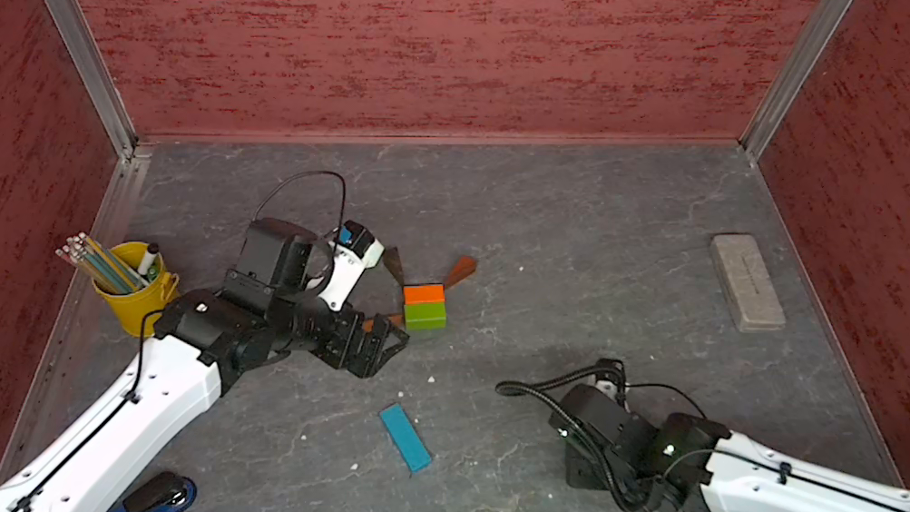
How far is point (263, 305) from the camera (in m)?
0.60
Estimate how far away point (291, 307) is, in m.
0.65
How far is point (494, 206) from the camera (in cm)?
114.3
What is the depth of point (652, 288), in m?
1.04
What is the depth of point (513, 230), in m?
1.11
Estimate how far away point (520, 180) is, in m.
1.19
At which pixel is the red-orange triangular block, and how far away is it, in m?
(464, 266), 1.038 m
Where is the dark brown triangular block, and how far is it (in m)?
(394, 264), 1.035 m
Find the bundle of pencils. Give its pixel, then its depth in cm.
(106, 268), 89.1 cm
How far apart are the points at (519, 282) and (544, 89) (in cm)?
35.5
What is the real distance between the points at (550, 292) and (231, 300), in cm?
57.3
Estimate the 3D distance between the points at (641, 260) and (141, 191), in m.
0.86
